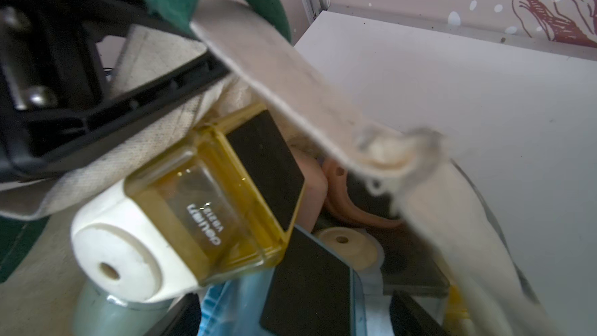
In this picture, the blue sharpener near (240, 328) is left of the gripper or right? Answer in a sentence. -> With respect to the fingers, the blue sharpener near (240, 328) is located on the left.
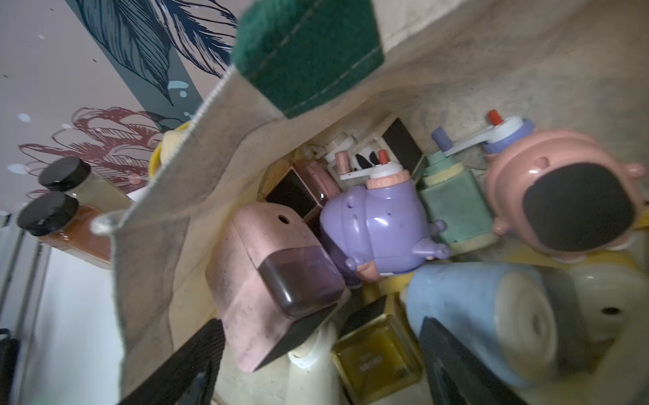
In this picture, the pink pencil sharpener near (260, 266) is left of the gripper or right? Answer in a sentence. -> With respect to the fingers, the pink pencil sharpener near (260, 266) is located on the left.
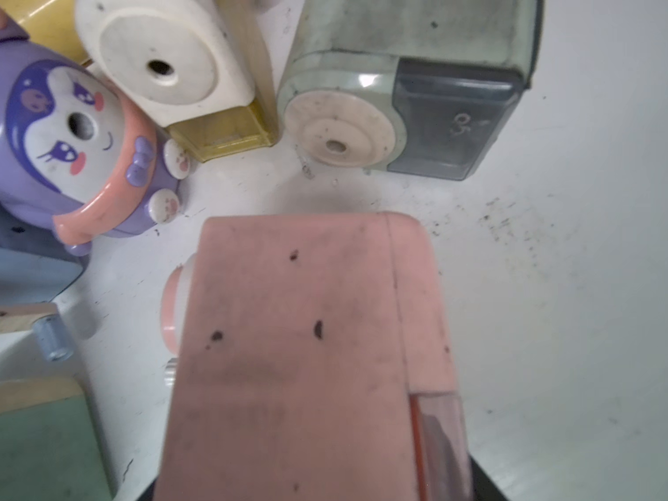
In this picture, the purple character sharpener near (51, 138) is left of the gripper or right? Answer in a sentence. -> With respect to the fingers, the purple character sharpener near (51, 138) is located on the left.
